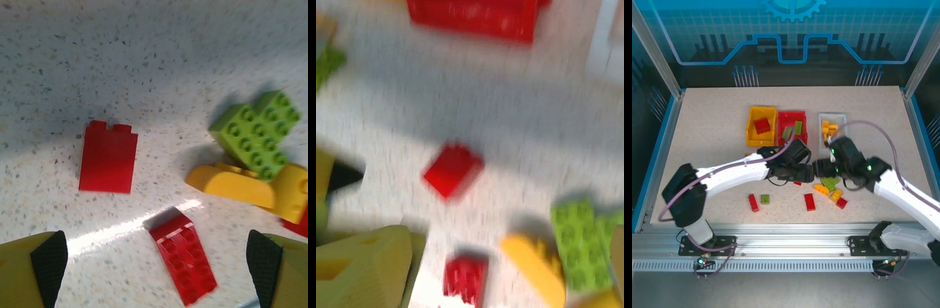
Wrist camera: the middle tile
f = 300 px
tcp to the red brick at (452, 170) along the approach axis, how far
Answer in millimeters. 132mm in the pointing direction.
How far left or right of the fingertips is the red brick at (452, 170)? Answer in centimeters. About 4.5cm to the left, I think.
